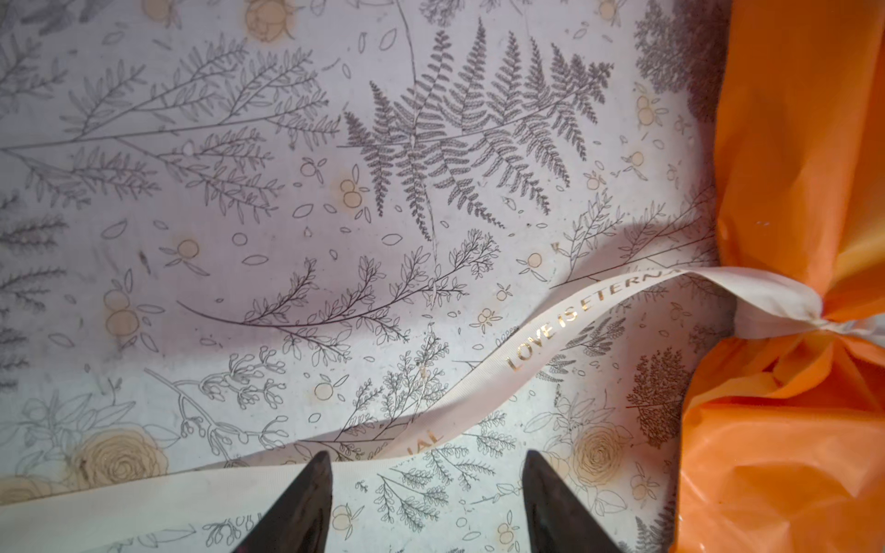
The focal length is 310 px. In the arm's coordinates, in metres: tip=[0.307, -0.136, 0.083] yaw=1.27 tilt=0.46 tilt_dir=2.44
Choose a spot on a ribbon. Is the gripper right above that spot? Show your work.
Ribbon: at (551, 330)
Spot straight below the gripper: (399, 382)
Gap right in the picture ~ 0.090 m
Gap up in the picture ~ 0.024 m
Picture right, in the arm's axes = (cos(yaw), sin(yaw)) = (cos(1.27), sin(1.27)) = (0.296, 0.955)
Picture up, in the arm's axes = (-sin(yaw), cos(yaw)) = (-0.955, 0.296)
Move = gap right * picture right + gap up * picture up = 0.090 * (0.296, 0.955) + 0.024 * (-0.955, 0.296) = (0.004, 0.093) m
Goal = tip + move = (0.307, -0.136) + (0.004, 0.093) = (0.311, -0.043) m
Distance to move = sqrt(0.004**2 + 0.093**2) = 0.093 m
Lined up (within 0.02 m)? 0.093 >= 0.02, so no
